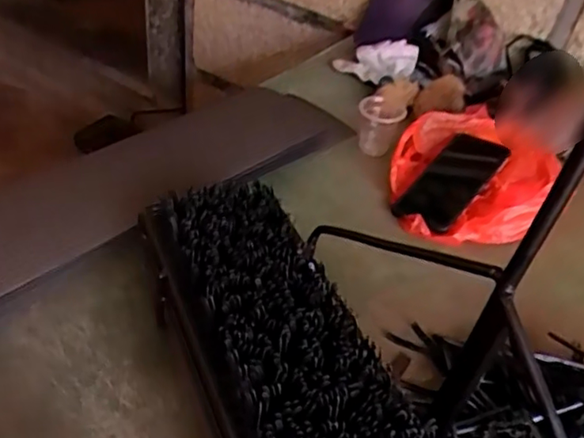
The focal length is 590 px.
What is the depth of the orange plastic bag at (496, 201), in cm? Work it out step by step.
Opposite edges: (389, 170), (561, 170)
Real span: about 23.5 cm
Span in the image = 561 - 389 = 172 px
Depth = focal length * real span / span in the image = 590 * 23.5 / 172 = 80.6 cm
